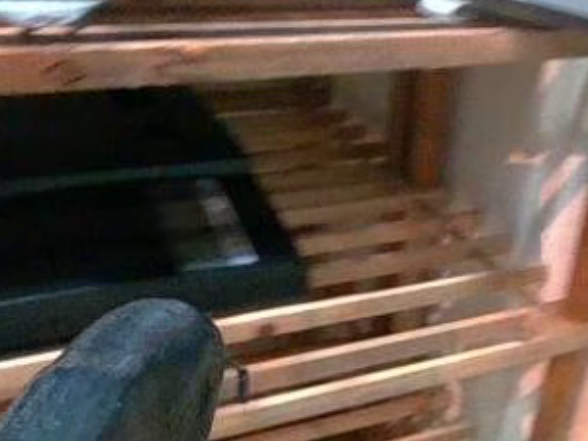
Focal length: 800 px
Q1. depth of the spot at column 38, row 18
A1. 332mm.

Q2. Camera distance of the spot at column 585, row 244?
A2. 499mm.

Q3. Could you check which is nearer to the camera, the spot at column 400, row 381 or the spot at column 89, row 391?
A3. The spot at column 89, row 391.

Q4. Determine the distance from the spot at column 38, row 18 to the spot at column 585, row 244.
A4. 346mm.

